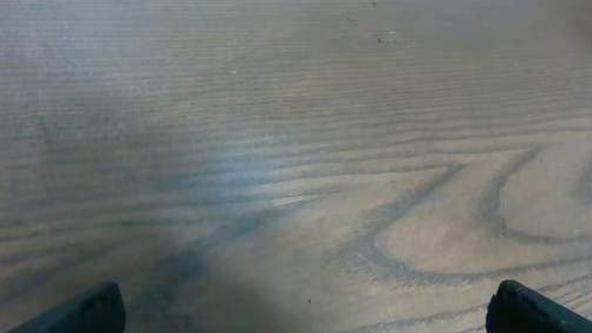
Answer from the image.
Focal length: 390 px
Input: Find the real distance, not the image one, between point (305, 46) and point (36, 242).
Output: 8.0 in
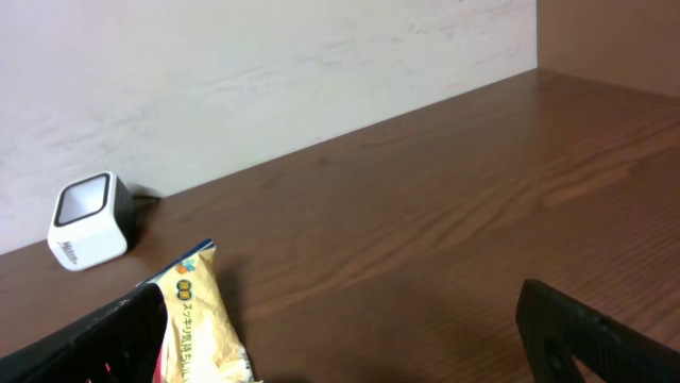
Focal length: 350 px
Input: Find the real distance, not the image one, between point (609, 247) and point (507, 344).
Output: 5.0 in
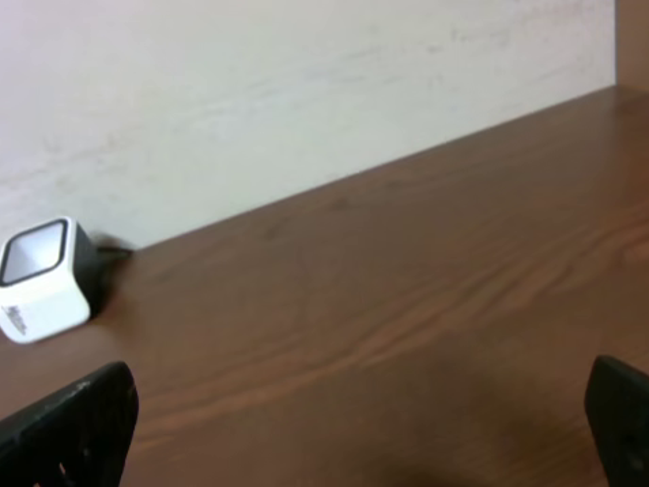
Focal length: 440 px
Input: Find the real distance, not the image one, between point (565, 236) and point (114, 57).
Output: 19.5 in
